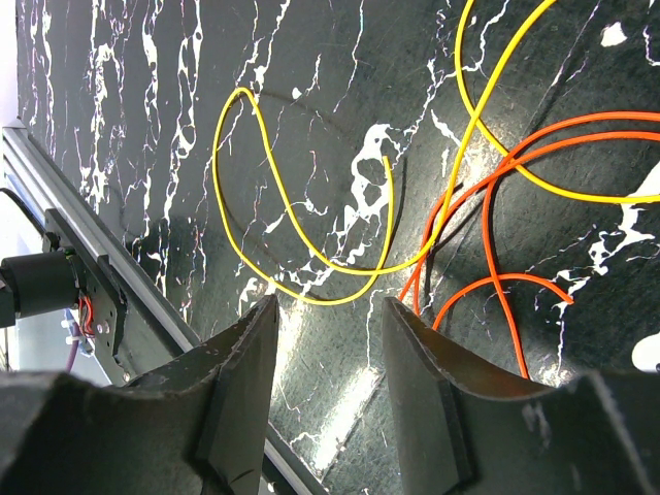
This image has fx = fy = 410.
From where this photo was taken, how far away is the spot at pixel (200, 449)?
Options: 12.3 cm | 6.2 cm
6.2 cm
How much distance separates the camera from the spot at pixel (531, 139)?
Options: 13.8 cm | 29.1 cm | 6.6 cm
13.8 cm
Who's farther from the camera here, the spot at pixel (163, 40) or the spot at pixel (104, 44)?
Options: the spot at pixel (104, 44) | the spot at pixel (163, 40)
the spot at pixel (104, 44)
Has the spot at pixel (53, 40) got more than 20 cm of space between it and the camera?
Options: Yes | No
Yes
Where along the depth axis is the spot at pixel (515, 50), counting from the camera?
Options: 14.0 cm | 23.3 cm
14.0 cm
